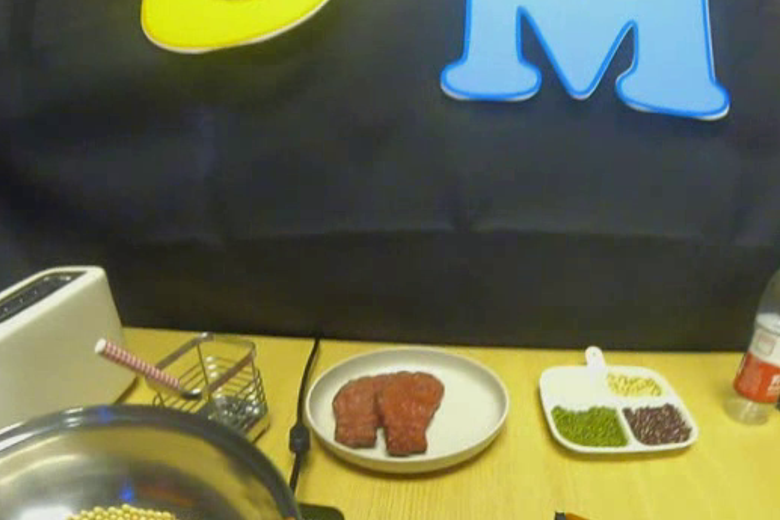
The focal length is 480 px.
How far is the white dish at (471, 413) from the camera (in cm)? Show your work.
Real span: about 20.0 cm
Opposite edges: (305, 410), (507, 410)
Apparent span = 507 - 305 = 202 px
Depth = focal length * real span / apparent span = 480 * 20.0 / 202 = 47.5 cm
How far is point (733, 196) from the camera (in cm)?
49.6
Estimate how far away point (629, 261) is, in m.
0.553
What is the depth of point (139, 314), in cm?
65.6
